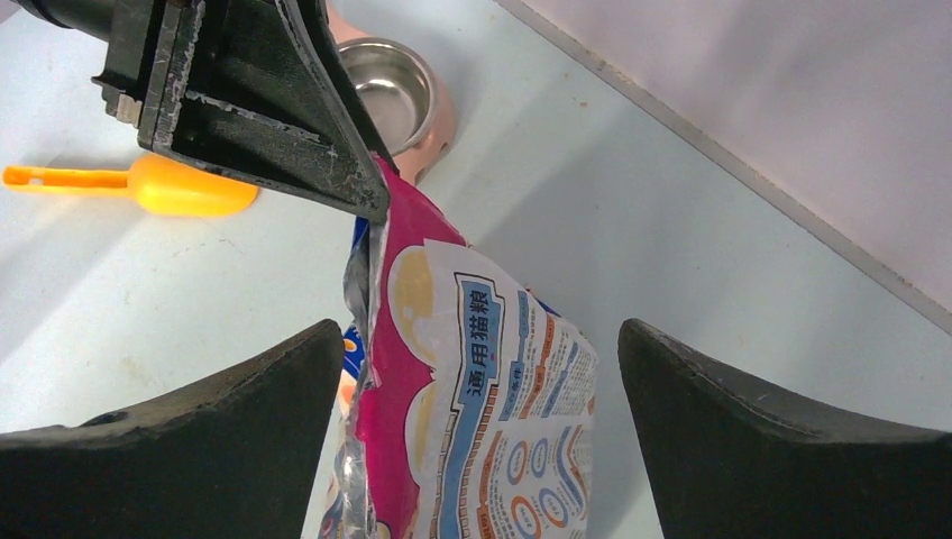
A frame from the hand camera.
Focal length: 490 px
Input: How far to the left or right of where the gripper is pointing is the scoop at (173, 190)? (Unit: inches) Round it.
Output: left: 11 inches
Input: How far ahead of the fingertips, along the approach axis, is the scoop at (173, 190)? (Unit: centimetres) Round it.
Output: 27 centimetres
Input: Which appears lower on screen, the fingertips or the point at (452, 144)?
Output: the fingertips
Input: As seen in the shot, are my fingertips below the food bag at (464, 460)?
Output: no
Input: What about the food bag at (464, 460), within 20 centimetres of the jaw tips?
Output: yes
